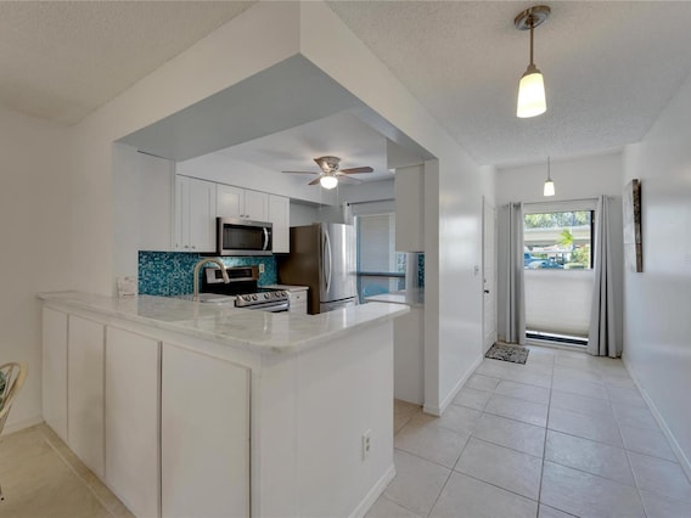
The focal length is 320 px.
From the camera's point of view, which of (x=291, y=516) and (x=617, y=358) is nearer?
(x=291, y=516)

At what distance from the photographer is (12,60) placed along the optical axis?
1834 mm

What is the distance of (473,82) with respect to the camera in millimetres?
2147

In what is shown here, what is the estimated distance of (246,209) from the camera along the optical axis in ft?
13.6

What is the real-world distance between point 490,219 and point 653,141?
1956mm

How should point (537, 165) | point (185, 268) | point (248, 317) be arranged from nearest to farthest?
1. point (248, 317)
2. point (185, 268)
3. point (537, 165)

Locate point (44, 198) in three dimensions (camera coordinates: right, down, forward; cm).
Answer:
(-244, -49, 258)

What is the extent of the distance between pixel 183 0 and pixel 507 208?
4.80m

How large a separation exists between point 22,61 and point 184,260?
2.23 m

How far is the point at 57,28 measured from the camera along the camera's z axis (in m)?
1.59

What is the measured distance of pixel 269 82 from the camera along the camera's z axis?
1525 millimetres

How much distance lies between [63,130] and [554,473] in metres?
4.42

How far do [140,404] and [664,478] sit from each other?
119 inches

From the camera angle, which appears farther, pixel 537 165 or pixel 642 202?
pixel 537 165

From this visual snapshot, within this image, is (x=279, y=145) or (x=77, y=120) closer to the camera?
(x=77, y=120)

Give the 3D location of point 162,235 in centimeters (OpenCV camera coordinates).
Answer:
(-162, -21, 284)

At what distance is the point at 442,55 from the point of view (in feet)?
6.07

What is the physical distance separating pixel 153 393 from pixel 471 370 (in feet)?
10.7

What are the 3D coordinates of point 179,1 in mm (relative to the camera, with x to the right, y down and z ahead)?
(-740, -1144, 1432)

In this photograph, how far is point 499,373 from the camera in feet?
12.2

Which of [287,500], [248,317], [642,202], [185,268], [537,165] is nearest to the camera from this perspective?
[287,500]

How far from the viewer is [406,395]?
3.02 m

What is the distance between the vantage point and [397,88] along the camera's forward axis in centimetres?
209
